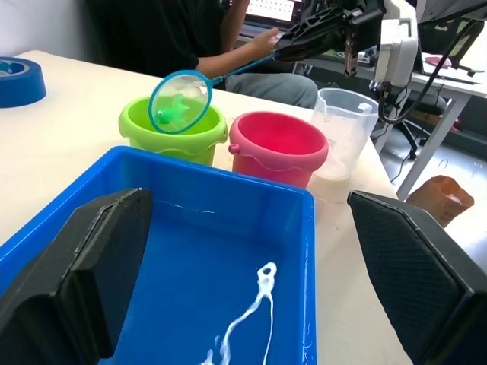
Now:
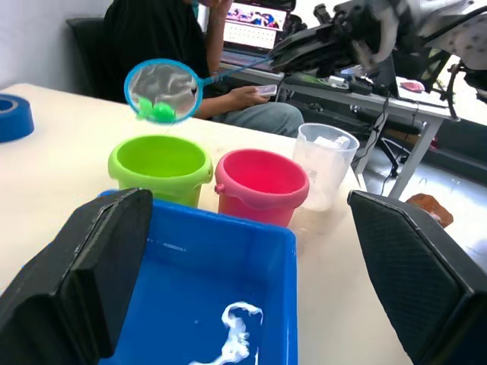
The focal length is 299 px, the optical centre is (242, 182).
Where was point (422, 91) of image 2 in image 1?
[449, 67]
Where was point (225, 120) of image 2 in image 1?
[241, 91]
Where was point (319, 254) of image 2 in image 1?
[337, 223]
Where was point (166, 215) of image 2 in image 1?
[178, 173]
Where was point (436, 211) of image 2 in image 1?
[455, 193]
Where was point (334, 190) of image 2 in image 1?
[353, 160]
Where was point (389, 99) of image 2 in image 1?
[413, 75]
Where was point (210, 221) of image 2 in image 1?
[225, 180]
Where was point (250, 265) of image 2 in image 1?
[265, 228]
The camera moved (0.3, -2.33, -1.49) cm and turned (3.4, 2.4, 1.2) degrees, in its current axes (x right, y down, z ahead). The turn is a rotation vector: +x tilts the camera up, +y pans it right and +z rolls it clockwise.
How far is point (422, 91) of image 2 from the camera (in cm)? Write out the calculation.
Same point in image 1: (449, 67)
Lens distortion: small
Without the rotation = (449, 67) rotated by (-3.4, -2.4, -1.2) degrees = (425, 86)
Shift in y = 86 − 91 = -5 px, too small to triangulate
Estimated depth ≈ 128.2 cm
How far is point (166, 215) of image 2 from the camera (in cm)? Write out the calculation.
Same point in image 1: (178, 173)
Lens distortion: small
Without the rotation = (178, 173) rotated by (-3.4, -2.4, -1.2) degrees = (165, 192)
Shift in y = 192 − 215 = -23 px
Pixels from centre = 192 − 182 = 10 px
Depth = (focal length × move down − pixels from centre × move ahead) ÷ shift = (299 × (-2.33) − 10 × (-1.49)) ÷ (-23) = (-696.67 − (-14.9)) ÷ (-23) = -681.77 ÷ (-23) = 29.6 cm
